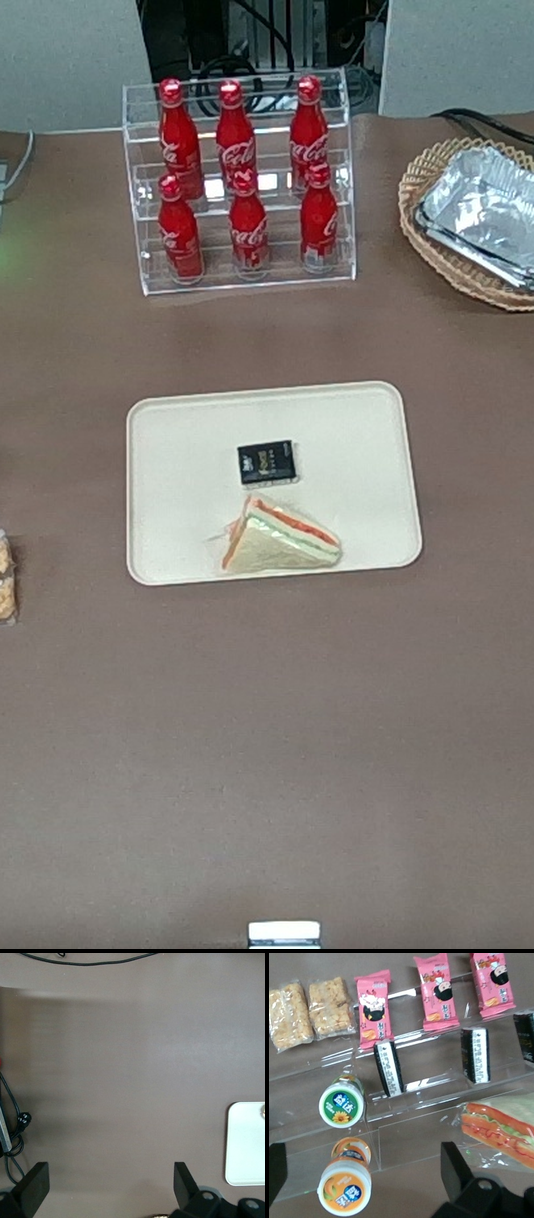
In the plane at right angles to the fingers, the tool must move to align with the orange canister at column 344, row 1189 by 3.0 cm to the left and 9.9 cm down.
The fingertips would draw level with the orange canister at column 344, row 1189 after a forward move of 10.1 cm.
